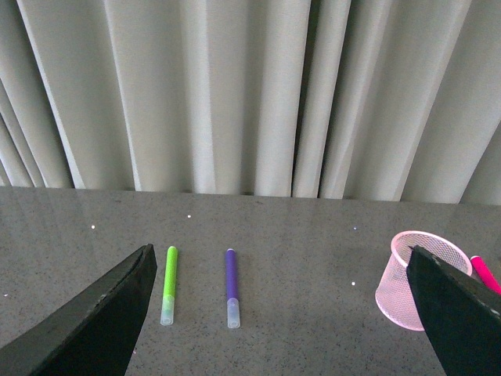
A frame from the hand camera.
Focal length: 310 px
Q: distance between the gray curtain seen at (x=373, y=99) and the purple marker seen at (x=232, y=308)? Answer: 0.452 metres
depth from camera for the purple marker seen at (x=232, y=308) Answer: 0.411 metres
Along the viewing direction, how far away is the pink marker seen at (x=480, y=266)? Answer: 0.501 metres
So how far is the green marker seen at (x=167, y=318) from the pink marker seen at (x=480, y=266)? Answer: 0.491 metres
